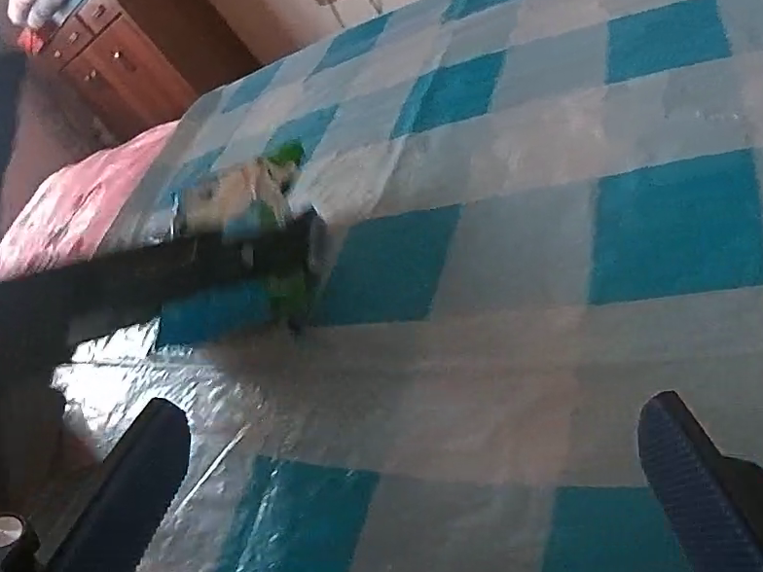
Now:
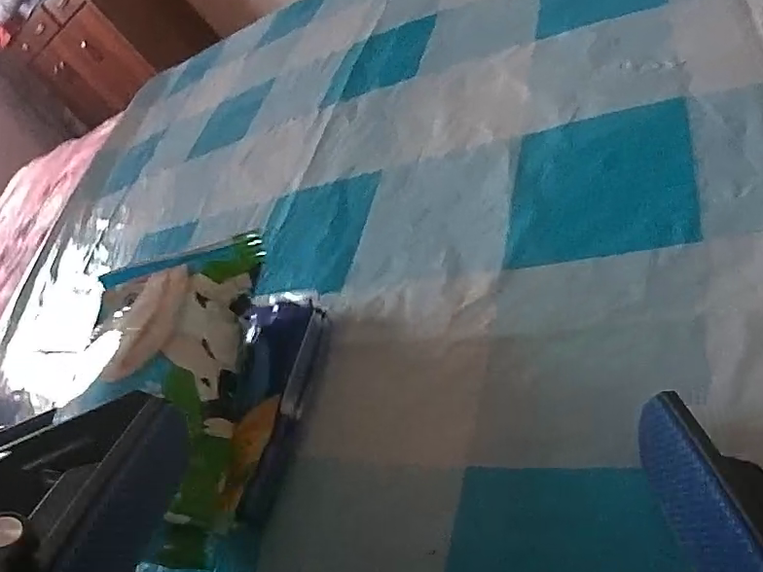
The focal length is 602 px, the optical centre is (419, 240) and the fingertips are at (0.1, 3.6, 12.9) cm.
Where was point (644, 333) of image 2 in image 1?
[722, 364]
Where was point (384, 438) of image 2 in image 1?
[475, 459]
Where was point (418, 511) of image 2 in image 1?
[511, 527]
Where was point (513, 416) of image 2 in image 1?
[603, 439]
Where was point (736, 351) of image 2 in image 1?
out of view
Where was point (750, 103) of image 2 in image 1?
out of view
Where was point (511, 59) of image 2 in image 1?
[584, 102]
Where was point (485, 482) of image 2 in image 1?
[577, 501]
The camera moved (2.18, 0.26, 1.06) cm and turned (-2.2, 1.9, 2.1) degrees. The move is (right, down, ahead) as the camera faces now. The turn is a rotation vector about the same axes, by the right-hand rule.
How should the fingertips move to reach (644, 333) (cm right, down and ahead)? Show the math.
Same point in image 1: (722, 364)
Lens distortion: too large to triangulate
Depth ≈ 13.2 cm
Right of the camera ≈ 5.3 cm
Down from the camera ≈ 2.2 cm
Offset = (right, down, depth) − fingertips = (5.3, 2.2, 13.2) − (0.1, 3.6, 12.9) = (5.2, -1.4, 0.3) cm
Between the fingers? no
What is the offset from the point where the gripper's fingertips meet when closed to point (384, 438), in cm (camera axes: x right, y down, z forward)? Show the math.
Same point in image 1: (475, 459)
Lens distortion: small
With the camera's turn undone = (475, 459) rotated by (2.2, -1.9, -2.1) degrees = (462, 431)
Disparity in x = 462 − 384 = 78 px
Pixels from centre = 462 − 419 = 43 px
Depth = (focal length × move right − pixels from centre × move ahead) ÷ disparity = (602 × 2.18 − 43 × 1.06) ÷ 78 = (1312.36 − 45.58) ÷ 78 = 1266.78 ÷ 78 = 16.2 cm
Right of the camera ≈ -1.0 cm
Down from the camera ≈ 5.5 cm
Offset = (right, down, depth) − fingertips = (-1.0, 5.5, 16.2) − (0.1, 3.6, 12.9) = (-1.1, 1.9, 3.3) cm
Between the fingers? no
